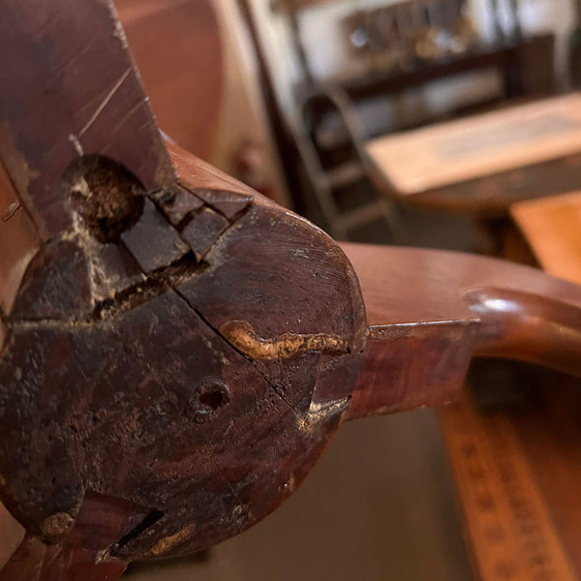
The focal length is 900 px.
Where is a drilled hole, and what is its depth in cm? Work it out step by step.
Pixel: (104, 196)
Edges: (77, 159), (127, 229)
Apparent size = sqrt((127 - 77)**2 + (229 - 159)**2) = 86 px
Physical size ~ 1.8 cm
Distance = focal length * physical size / apparent size = 900 * 1.8 / 86 = 18.8 cm
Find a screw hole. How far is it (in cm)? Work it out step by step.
Pixel: (207, 400)
Edges: (191, 419), (224, 382)
Apparent size = sqrt((224 - 191)**2 + (419 - 382)**2) = 50 px
Physical size ~ 1.1 cm
Distance = focal length * physical size / apparent size = 900 * 1.1 / 50 = 19.8 cm
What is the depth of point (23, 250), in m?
0.185
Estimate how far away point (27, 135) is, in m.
0.175
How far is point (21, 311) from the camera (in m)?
0.182
